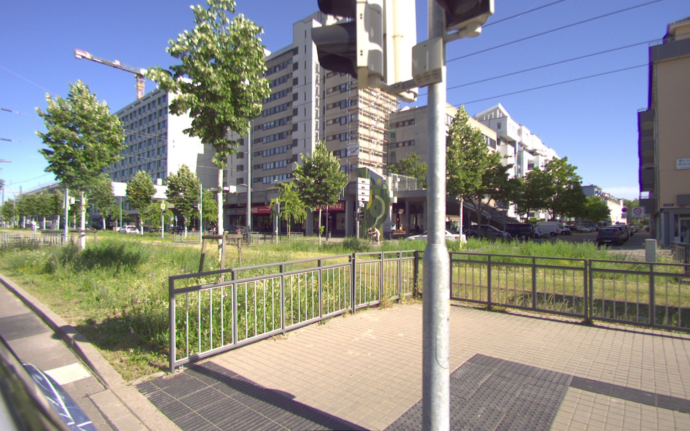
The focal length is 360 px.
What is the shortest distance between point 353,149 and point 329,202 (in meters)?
37.2

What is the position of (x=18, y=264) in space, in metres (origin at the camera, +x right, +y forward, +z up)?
(-9.65, 10.79, -1.48)

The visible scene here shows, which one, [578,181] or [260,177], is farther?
[260,177]

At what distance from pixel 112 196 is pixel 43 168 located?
42.4 meters

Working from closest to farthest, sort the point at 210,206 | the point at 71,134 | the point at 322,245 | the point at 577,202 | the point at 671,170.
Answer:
the point at 71,134 → the point at 322,245 → the point at 671,170 → the point at 210,206 → the point at 577,202

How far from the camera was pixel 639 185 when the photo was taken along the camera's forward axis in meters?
41.0

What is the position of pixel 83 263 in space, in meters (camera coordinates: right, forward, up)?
(-7.11, 9.95, -1.33)

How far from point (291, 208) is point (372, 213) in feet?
30.5

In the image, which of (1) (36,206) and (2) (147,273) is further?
(1) (36,206)

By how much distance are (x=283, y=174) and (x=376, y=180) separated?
34.1 meters

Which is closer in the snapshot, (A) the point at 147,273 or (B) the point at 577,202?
(A) the point at 147,273

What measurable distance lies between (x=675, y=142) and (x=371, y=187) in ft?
85.5

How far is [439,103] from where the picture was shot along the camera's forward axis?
2070 millimetres

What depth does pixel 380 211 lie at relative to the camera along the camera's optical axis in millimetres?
40588

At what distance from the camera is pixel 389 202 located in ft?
131

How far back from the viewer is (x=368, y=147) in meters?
61.2

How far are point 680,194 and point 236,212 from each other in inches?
2182

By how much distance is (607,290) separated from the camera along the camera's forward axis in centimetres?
789

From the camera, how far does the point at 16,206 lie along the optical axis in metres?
77.0

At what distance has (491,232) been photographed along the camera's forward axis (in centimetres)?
3816

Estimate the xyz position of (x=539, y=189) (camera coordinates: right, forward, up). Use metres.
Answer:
(29.70, 53.14, 3.53)

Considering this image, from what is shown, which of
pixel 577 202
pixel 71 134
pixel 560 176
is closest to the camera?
pixel 71 134

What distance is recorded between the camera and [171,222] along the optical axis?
70.5 m
